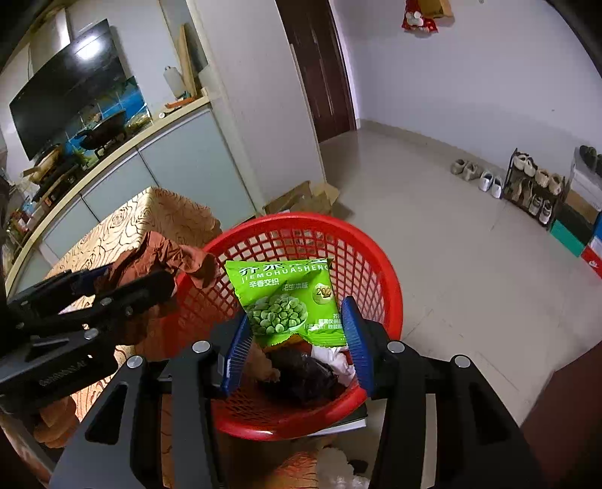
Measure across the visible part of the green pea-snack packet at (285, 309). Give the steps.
Actual size ≈ 3.9 cm
Endpoints: (284, 261), (286, 339)
Apparent size = √((286 − 284)² + (339 − 261)²) = 78 px
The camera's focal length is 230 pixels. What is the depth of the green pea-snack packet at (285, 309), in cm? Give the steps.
Distance = focal length × actual size ÷ apparent size = 230 × 3.9 ÷ 78 = 11.5 cm
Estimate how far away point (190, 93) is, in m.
0.815
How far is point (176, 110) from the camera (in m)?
0.846
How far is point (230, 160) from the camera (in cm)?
106.2
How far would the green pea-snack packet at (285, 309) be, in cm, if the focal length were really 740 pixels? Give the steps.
Distance = focal length × actual size ÷ apparent size = 740 × 3.9 ÷ 78 = 37.0 cm
